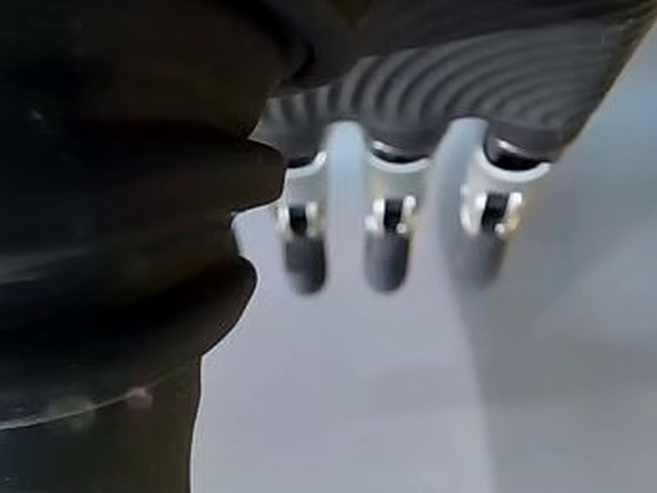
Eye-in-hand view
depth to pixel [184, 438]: 79 mm
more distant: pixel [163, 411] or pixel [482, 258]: pixel [482, 258]
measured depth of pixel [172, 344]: 65 mm
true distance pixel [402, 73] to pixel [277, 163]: 33 mm
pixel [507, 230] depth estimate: 176 mm
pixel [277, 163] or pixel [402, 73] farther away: pixel [402, 73]
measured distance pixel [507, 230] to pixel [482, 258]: 18 mm
